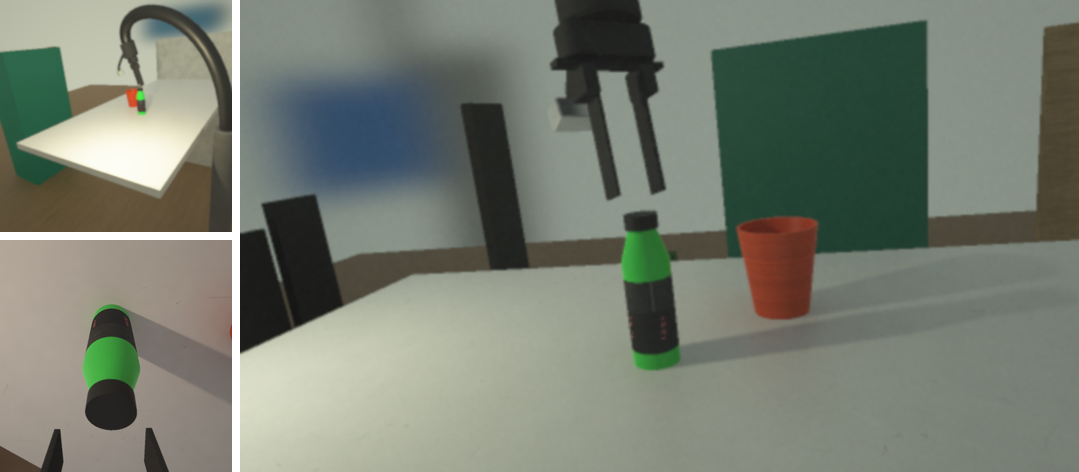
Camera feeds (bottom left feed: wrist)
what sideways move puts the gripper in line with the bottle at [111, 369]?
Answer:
0.5 centimeters to the right
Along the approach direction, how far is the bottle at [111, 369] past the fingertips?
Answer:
roughly 3.3 centimeters
